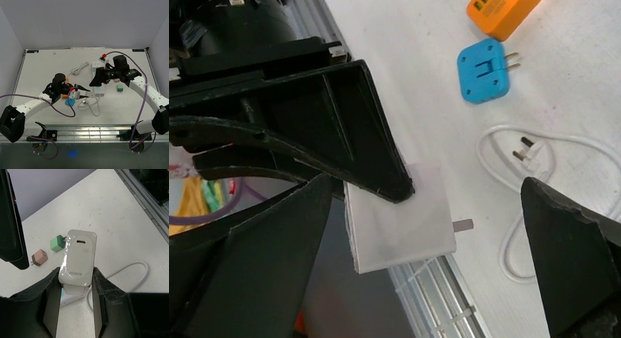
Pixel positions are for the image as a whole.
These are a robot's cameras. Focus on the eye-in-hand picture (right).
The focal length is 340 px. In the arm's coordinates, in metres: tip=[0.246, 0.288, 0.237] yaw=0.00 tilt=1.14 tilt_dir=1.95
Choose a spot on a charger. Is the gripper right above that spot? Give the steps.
Charger: at (400, 224)
Spot straight below the gripper: (579, 187)
Error right in the image ≈ -0.036 m
Error up in the image ≈ -0.022 m
Image right, in the arm's axes = (cos(yaw), sin(yaw)) = (cos(0.00), sin(0.00)) = (1.000, 0.000)
Image up, in the arm's axes = (-sin(yaw), cos(yaw)) = (0.000, 1.000)
Move = error right × image right + error up × image up = -0.036 × (1.000, 0.000) + (-0.022) × (0.000, 1.000) = (-0.036, -0.022) m
Goal = tip + move = (0.246, 0.288) + (-0.036, -0.022) = (0.210, 0.266) m
Distance to move = √((-0.036)² + (-0.022)²) = 0.042 m
Lined up (within 0.02 m)? 0.042 ≥ 0.02, so no
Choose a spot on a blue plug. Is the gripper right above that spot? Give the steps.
Blue plug: at (485, 72)
Spot straight below the gripper: (579, 187)
Error right in the image ≈ -0.090 m
Error up in the image ≈ 0.125 m
Image right, in the arm's axes = (cos(yaw), sin(yaw)) = (cos(0.00), sin(0.00)) = (1.000, 0.000)
Image up, in the arm's axes = (-sin(yaw), cos(yaw)) = (0.000, 1.000)
Move = error right × image right + error up × image up = -0.090 × (1.000, 0.000) + 0.125 × (0.000, 1.000) = (-0.090, 0.125) m
Goal = tip + move = (0.246, 0.288) + (-0.090, 0.125) = (0.156, 0.413) m
Distance to move = √((-0.090)² + 0.125²) = 0.154 m
Lined up (within 0.02 m)? 0.154 ≥ 0.02, so no
